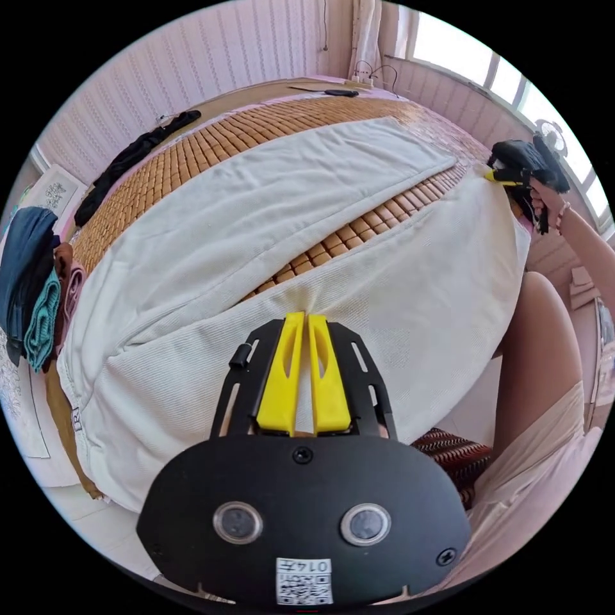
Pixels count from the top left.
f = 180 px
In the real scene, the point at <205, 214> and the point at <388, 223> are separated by 10 in, point to point.
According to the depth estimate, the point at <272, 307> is 7 in from the camera.
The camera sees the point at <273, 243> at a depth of 7 in.
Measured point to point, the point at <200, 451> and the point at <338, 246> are 8 in apart.
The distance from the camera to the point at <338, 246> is 8 in.
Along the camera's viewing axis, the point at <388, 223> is 8 in out.
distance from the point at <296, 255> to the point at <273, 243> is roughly 1 in
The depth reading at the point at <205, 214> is 8 in.
